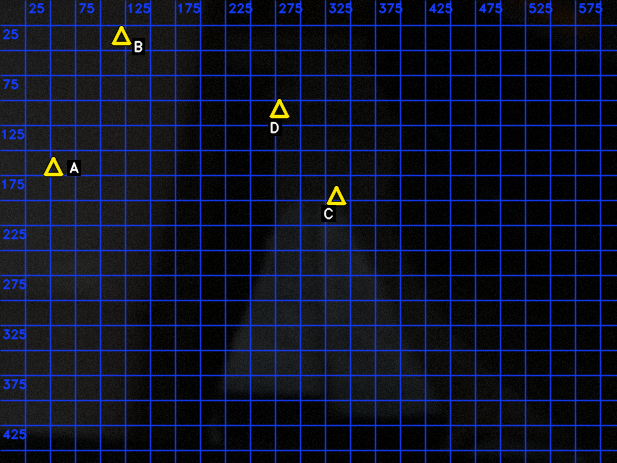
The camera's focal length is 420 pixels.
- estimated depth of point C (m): 1.00
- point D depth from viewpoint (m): 1.19
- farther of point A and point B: point B
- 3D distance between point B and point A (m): 0.24
